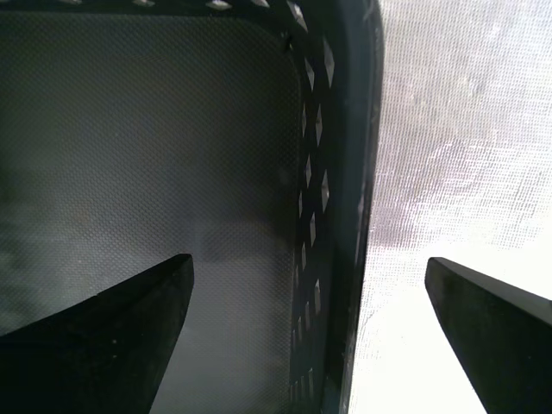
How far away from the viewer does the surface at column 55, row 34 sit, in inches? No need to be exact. 4
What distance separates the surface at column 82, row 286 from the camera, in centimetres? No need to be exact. 12
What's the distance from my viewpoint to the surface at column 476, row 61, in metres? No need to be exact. 0.10
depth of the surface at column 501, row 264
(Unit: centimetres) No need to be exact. 12
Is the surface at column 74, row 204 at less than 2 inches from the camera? no
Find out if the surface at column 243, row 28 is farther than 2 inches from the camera yes
